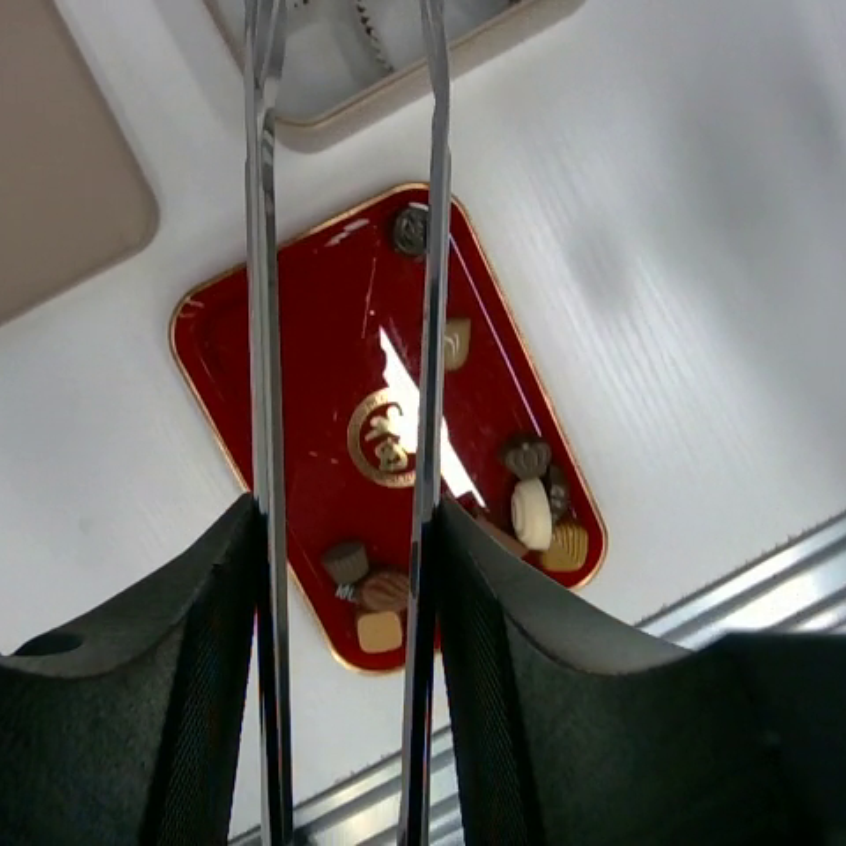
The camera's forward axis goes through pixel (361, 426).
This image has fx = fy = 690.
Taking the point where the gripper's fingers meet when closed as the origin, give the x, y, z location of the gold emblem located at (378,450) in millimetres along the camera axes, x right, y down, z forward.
(13, -5, 236)
